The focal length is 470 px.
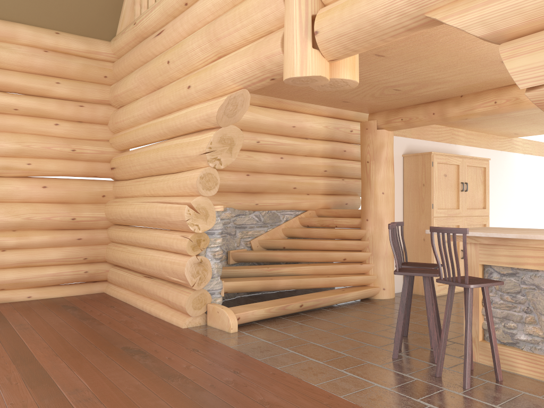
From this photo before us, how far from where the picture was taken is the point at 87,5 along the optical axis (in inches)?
305

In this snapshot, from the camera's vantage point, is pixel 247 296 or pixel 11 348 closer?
pixel 11 348

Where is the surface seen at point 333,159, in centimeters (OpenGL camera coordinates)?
(118, 86, -902)

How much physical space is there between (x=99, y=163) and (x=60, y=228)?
1.28m

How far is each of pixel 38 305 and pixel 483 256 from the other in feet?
20.4

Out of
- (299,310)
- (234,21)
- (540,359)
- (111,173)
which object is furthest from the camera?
(111,173)

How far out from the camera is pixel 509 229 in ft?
16.3

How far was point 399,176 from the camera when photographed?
324 inches

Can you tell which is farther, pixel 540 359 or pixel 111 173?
pixel 111 173

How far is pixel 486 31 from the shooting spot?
279 centimetres

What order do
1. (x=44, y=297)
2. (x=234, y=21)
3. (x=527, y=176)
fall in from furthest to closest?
(x=527, y=176), (x=44, y=297), (x=234, y=21)

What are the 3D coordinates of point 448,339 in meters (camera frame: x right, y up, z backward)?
(1.99, -1.53, -5.31)

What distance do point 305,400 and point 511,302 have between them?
214 centimetres

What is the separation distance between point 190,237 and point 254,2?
2801mm

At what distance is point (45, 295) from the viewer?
7.65 meters

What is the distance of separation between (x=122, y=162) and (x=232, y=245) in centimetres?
226

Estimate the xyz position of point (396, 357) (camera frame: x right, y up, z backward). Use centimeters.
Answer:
(122, -151, -462)

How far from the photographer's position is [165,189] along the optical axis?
21.5 feet

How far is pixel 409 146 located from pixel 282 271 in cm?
330

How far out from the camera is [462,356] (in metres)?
4.71

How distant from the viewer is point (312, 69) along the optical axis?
3.96 meters

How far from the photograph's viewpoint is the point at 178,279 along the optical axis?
19.5ft

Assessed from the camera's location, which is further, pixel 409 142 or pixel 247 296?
pixel 409 142
